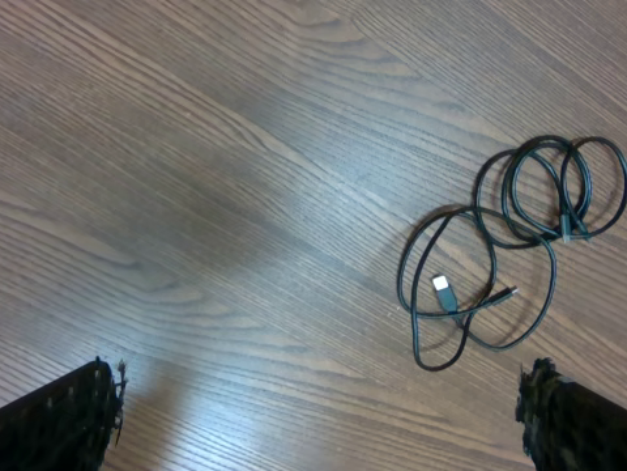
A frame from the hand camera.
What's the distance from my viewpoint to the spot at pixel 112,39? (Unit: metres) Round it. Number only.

0.37

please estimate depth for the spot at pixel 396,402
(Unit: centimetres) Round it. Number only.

45

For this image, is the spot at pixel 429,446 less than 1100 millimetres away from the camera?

Yes

